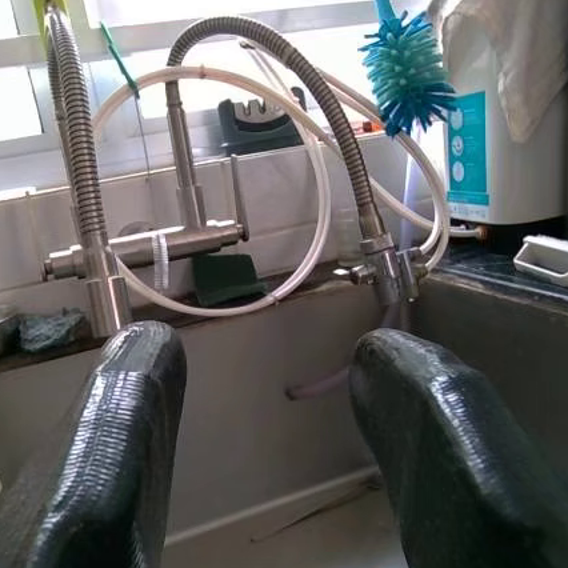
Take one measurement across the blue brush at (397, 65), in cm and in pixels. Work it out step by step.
True span ≈ 5.4 cm
Edges: (367, 75), (438, 52)
Span in the image = √((438 - 367)² + (75 - 52)²) = 75 px
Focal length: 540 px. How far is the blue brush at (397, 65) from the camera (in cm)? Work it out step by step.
Depth = focal length · true span / span in the image = 540 · 5.4 / 75 = 38.9 cm
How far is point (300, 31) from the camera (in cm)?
54.3
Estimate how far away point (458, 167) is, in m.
0.542
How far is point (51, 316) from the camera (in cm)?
49.4
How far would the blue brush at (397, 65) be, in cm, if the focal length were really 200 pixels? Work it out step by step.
Depth = focal length · true span / span in the image = 200 · 5.4 / 75 = 14.4 cm
